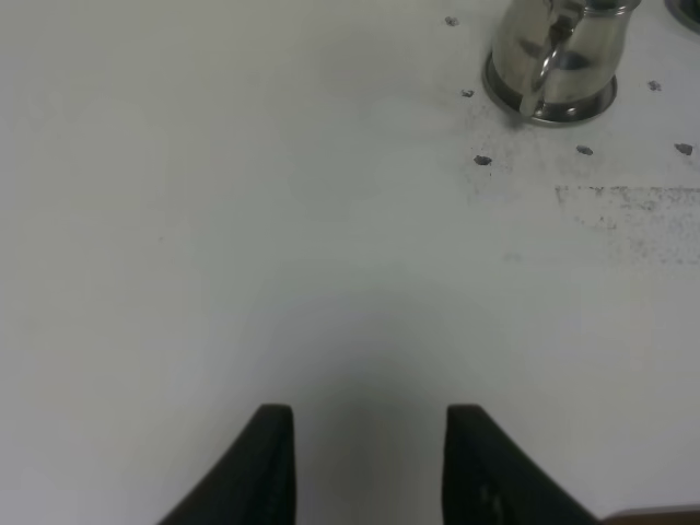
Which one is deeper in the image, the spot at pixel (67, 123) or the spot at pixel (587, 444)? the spot at pixel (67, 123)
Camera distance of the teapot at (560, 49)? about 15.9 in
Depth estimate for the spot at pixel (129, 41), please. about 19.3 in
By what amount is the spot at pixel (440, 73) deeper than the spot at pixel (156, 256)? about 3.7 in
